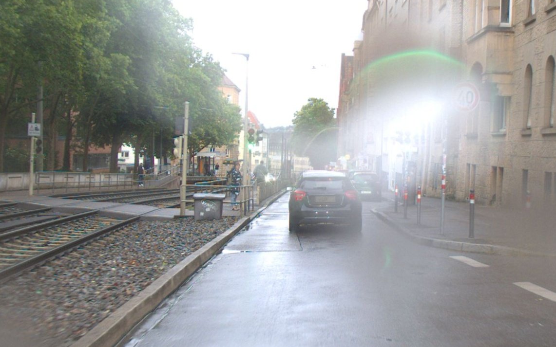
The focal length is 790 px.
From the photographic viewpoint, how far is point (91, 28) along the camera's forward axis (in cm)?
4121

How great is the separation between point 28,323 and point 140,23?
166 ft

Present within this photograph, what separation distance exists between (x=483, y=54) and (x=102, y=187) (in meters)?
24.0

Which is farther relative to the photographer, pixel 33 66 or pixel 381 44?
pixel 381 44

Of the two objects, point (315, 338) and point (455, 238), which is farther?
point (455, 238)

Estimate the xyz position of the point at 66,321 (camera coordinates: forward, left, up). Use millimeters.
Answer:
(7798, 2045, -1368)

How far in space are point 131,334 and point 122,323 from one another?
0.41 feet

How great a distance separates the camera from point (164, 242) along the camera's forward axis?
16.3 meters

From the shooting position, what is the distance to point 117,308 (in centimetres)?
797

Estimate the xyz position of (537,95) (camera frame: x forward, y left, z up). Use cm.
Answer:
(2304, -775, 222)

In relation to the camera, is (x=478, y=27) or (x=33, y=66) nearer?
(x=478, y=27)

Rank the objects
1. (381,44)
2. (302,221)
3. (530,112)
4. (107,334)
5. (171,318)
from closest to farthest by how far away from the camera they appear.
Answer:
(107,334)
(171,318)
(302,221)
(530,112)
(381,44)

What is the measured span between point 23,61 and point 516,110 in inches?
1157

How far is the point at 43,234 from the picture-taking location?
1803 cm

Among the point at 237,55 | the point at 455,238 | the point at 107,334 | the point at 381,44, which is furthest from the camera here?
the point at 381,44

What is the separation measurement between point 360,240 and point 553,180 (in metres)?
6.94

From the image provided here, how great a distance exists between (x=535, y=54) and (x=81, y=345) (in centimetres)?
1986

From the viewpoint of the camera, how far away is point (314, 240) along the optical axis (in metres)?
17.2

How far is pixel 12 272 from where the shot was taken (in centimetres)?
1136

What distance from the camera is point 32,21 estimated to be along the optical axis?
38992mm

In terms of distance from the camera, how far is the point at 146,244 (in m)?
16.1

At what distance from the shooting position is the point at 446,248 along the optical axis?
14.3 metres

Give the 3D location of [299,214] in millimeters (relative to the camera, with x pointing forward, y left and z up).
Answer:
(18197, -503, -914)
